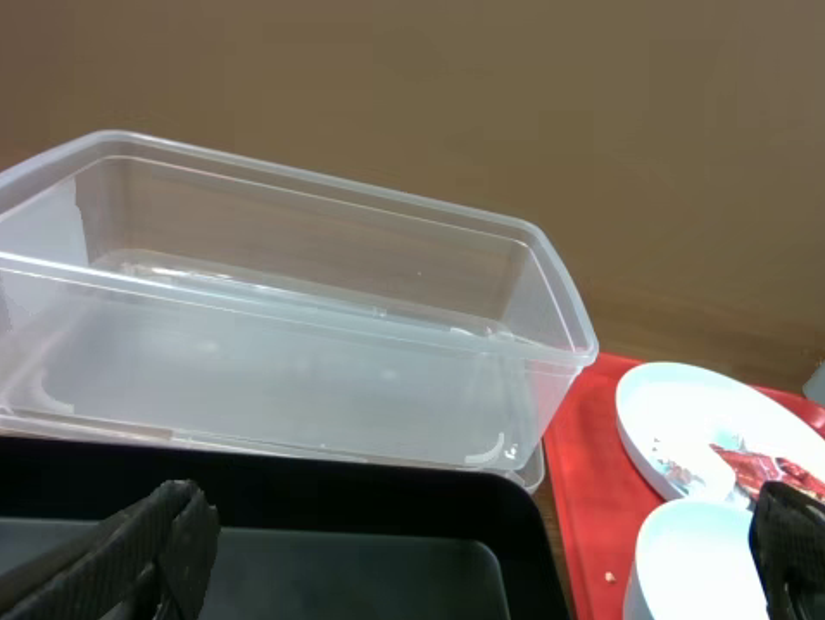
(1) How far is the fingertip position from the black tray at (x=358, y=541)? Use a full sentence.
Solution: Right now, the black tray is 20.5cm from the gripper tips.
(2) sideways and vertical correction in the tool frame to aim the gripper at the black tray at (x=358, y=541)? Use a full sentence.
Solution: To center the black tray at (x=358, y=541) on the tool axis, the gripper moves 6.1cm left and 14.9cm down.
